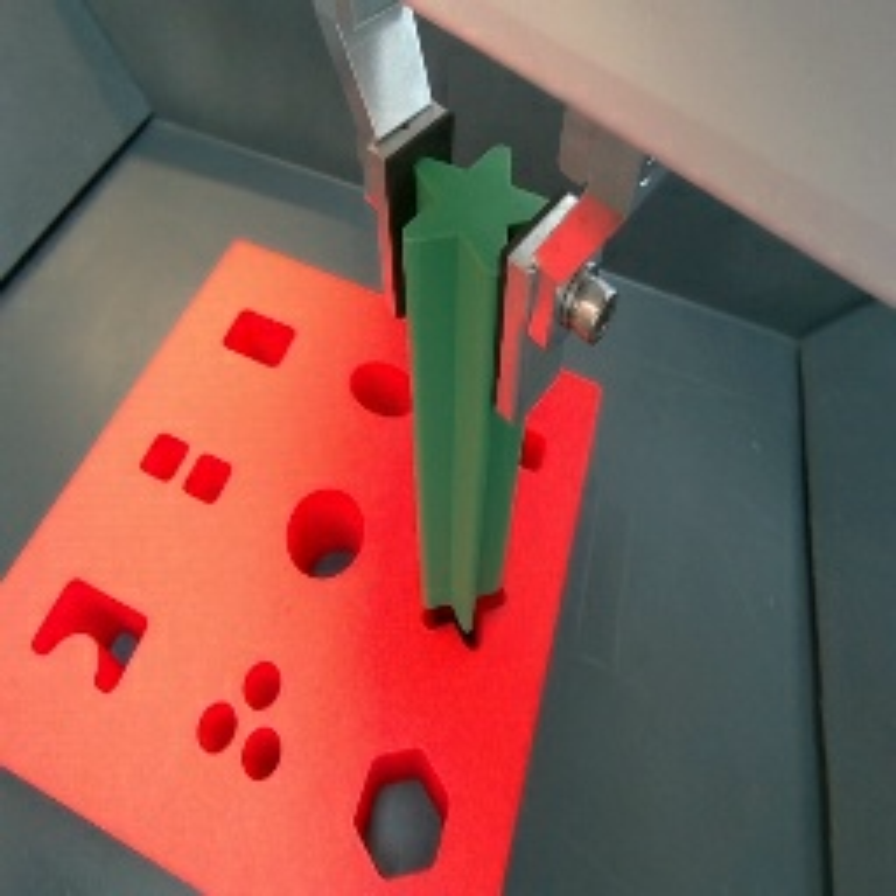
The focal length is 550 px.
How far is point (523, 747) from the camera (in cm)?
21.9
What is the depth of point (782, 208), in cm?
6.6
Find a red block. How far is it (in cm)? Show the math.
Pixel: (215, 645)
Opposite edges: (39, 531), (550, 633)
Apparent size = √((550 − 39)² + (633 − 531)²) = 521 px
True size ≈ 23.5 cm
Depth = focal length × true size / apparent size = 550 × 23.5 / 521 = 24.8 cm
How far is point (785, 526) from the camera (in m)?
0.326
